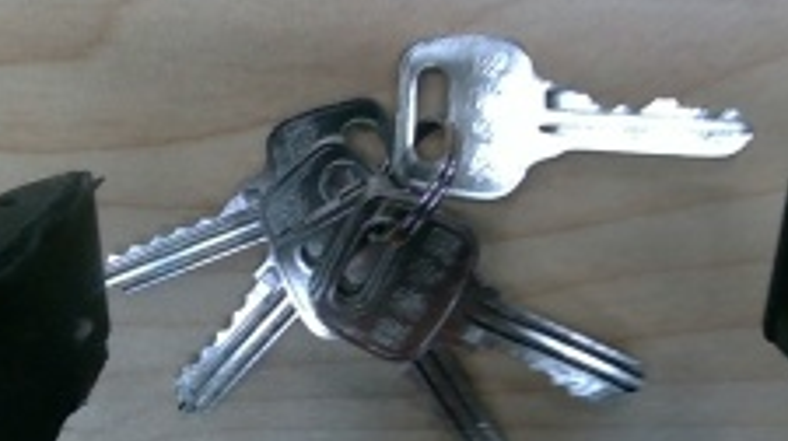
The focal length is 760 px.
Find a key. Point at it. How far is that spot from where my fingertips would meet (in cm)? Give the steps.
Where the fingertips would meet: pixel (433, 208), depth ~ 11.2 cm
Key: pixel (527, 120), depth ~ 11.3 cm
Ahead = object depth - fingertip depth = 11.3 - 11.2 = 0.1 cm
Right of the fingertips ~ 1.4 cm
Down from the fingertips ~ -1.3 cm
Total distance = sqrt(ahead**2 + right**2 + down**2) = sqrt(0.1**2 + 1.4**2 + (-1.3)**2) = 1.9 cm
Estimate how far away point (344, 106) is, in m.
0.115
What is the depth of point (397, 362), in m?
0.116
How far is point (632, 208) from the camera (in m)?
0.116
